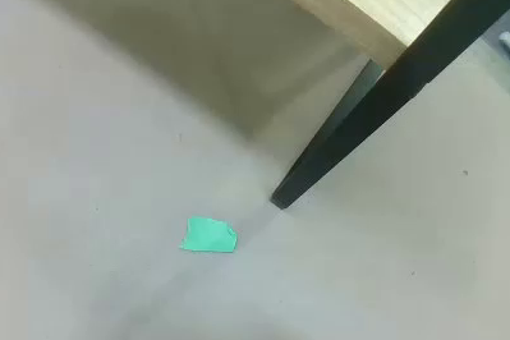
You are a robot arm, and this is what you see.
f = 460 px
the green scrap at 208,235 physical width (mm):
20
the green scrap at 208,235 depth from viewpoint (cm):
26
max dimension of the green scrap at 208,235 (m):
0.03
